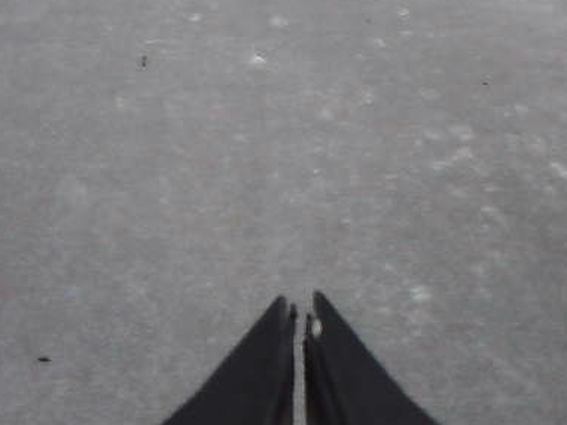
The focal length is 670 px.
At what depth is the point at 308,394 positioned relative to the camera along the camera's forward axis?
0.355 feet

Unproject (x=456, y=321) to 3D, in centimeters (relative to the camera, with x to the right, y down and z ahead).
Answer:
(7.2, 4.6, 28.7)

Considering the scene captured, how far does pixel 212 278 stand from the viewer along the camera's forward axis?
296 millimetres

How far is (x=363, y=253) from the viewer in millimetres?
317

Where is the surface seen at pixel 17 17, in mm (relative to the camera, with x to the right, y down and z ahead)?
(-197, -145, 497)

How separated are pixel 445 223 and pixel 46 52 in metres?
0.291

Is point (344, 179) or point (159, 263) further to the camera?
point (344, 179)

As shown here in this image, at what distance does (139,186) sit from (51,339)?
0.335 feet

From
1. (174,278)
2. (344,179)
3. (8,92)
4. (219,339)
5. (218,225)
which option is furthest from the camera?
(8,92)

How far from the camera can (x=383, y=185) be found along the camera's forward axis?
36.1 cm

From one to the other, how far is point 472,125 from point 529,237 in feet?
0.355

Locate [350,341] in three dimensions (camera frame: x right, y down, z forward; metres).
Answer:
(0.011, 0.020, 0.109)

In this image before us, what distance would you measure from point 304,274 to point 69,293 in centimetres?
9.9

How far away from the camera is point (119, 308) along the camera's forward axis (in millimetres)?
280

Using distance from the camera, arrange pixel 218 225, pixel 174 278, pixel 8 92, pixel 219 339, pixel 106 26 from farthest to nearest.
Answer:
1. pixel 106 26
2. pixel 8 92
3. pixel 218 225
4. pixel 174 278
5. pixel 219 339

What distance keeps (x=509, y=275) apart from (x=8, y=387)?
8.38 inches

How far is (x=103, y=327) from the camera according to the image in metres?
0.272

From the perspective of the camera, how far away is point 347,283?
0.985 ft

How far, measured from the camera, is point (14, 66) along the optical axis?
435 mm

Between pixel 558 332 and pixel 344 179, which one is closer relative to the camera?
pixel 558 332

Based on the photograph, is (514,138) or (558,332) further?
(514,138)

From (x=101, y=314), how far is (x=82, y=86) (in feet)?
0.637

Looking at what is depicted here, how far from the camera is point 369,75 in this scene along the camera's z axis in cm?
46.7
